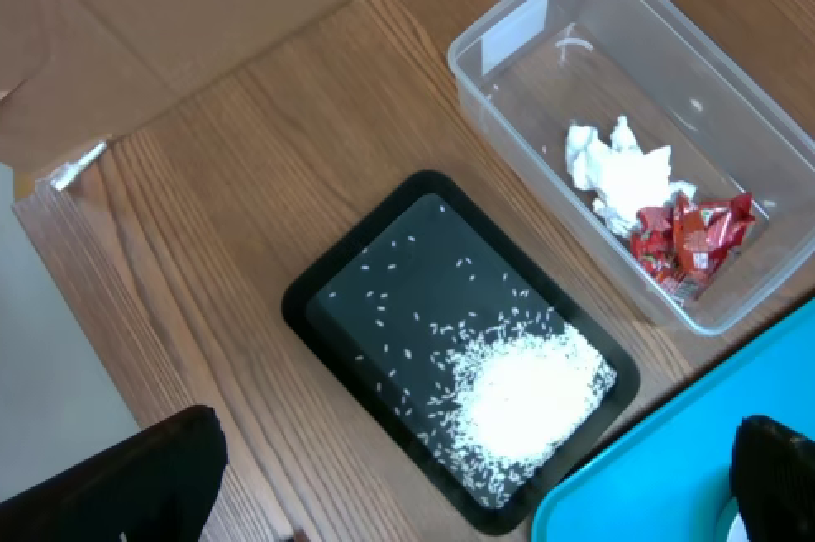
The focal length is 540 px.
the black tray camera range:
50 centimeters.
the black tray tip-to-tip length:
29 centimeters.
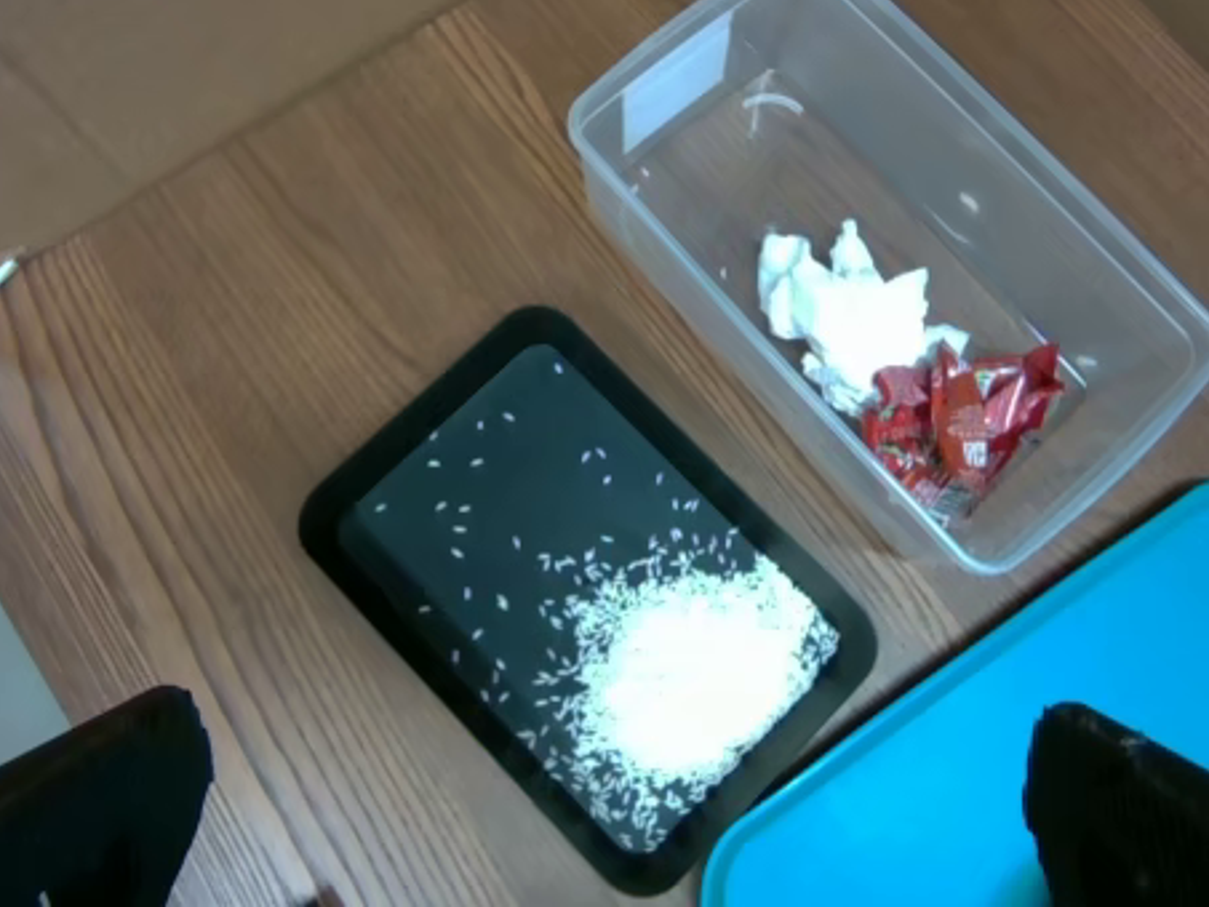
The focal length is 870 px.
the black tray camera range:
49 centimeters.
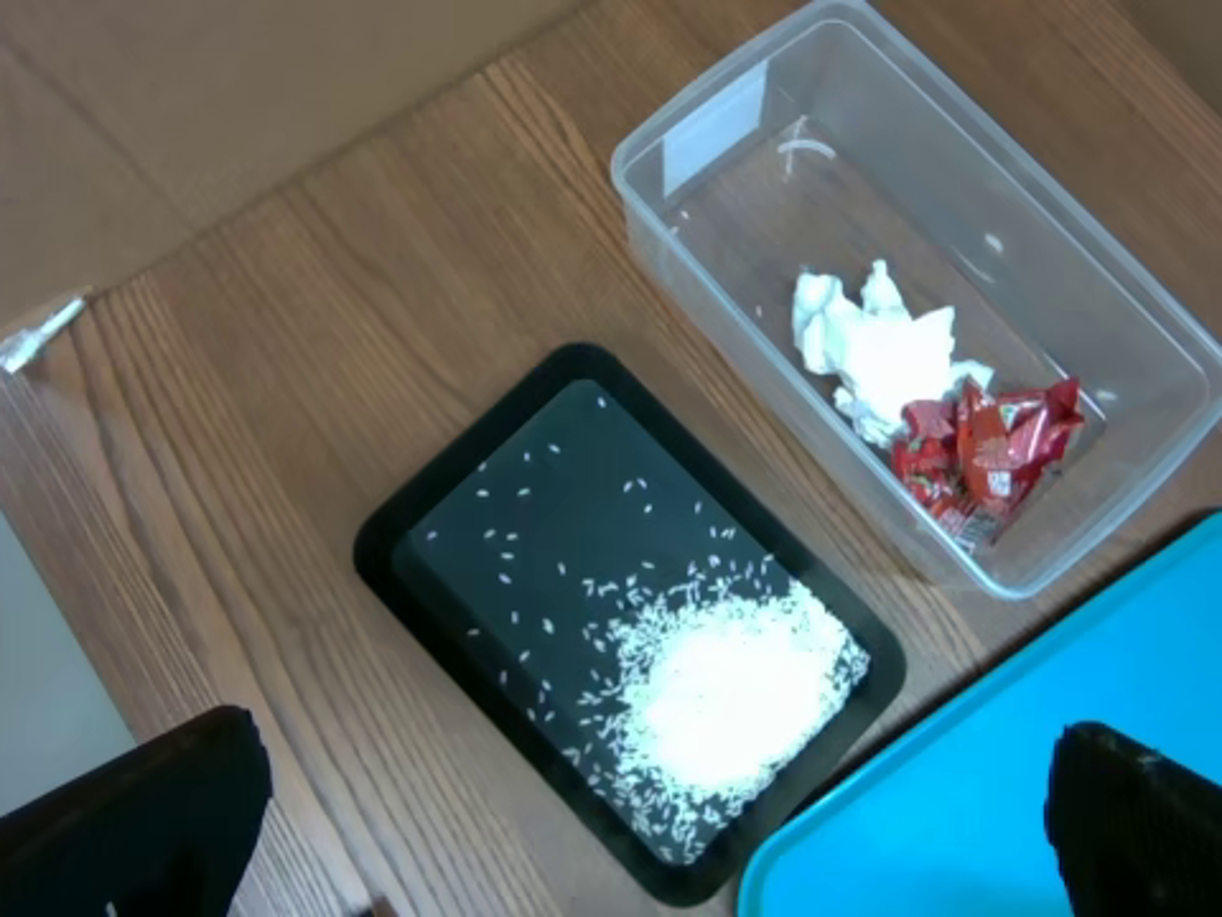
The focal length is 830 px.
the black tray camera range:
50 centimeters.
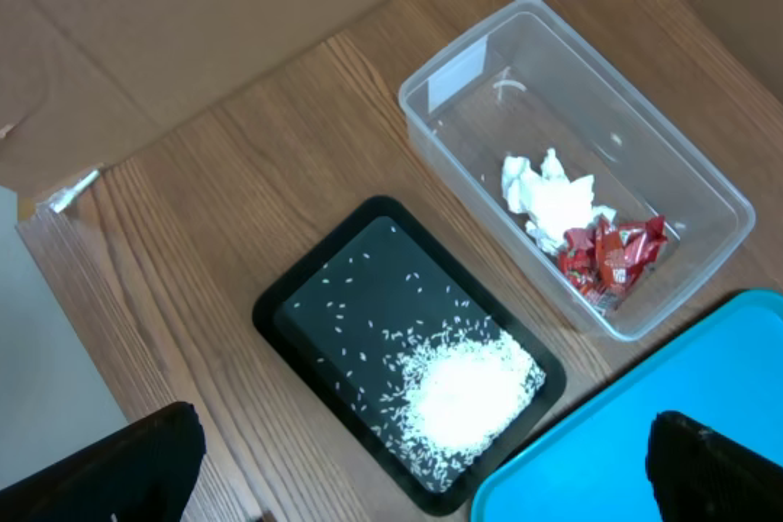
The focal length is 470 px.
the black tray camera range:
50 centimeters.
